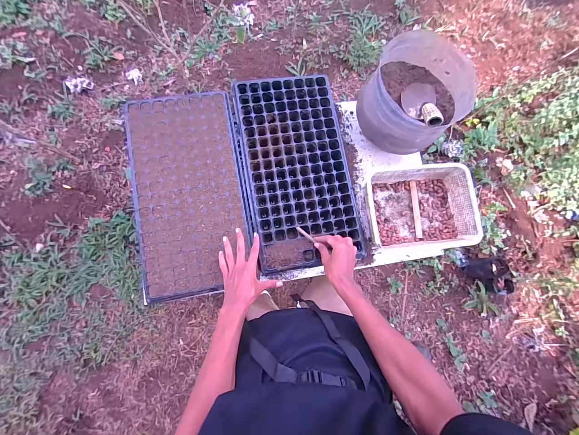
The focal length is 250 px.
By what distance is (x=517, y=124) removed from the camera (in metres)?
1.414

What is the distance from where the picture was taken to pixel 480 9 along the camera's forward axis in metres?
1.747

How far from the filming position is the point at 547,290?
58.47 inches

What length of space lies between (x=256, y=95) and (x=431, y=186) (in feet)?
1.859

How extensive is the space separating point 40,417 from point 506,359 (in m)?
2.493

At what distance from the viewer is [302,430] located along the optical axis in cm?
26.0

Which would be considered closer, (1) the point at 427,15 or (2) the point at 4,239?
(2) the point at 4,239

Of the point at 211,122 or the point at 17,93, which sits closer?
the point at 211,122

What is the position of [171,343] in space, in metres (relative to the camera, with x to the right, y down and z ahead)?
(-0.633, 0.674, 1.339)

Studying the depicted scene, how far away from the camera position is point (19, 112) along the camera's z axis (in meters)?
1.412

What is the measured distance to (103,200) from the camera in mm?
1350

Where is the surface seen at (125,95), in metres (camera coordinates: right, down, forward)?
(-0.981, -0.730, 1.493)

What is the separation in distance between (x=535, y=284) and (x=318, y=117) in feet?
5.533

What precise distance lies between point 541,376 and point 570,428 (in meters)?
0.224

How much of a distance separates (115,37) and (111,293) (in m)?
1.509

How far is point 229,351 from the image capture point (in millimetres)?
419

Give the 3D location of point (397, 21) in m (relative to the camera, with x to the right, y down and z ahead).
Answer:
(0.698, -1.259, 1.611)

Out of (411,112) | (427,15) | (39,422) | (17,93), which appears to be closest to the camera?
(411,112)

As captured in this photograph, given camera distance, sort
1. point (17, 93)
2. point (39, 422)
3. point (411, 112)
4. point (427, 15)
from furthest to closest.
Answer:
point (427, 15), point (17, 93), point (39, 422), point (411, 112)

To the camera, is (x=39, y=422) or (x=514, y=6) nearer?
(x=39, y=422)

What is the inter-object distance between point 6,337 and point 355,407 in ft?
6.007

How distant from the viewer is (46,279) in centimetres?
130.2

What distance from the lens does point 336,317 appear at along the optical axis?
51.7 centimetres
